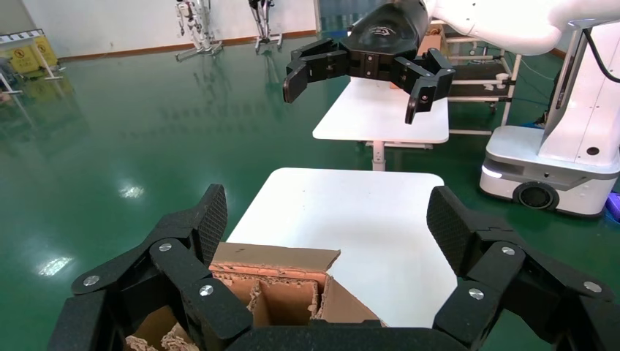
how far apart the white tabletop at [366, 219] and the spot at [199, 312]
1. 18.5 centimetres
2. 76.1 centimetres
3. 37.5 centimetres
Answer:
2
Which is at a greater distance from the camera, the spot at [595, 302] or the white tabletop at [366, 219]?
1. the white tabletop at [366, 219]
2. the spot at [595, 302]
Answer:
1
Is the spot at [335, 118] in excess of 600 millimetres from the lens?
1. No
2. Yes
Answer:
2
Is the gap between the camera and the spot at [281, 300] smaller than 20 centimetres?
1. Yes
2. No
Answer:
2
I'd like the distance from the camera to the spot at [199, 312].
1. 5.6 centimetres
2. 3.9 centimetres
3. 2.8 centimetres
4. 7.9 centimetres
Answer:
4
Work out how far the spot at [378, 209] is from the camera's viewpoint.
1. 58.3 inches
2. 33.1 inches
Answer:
2
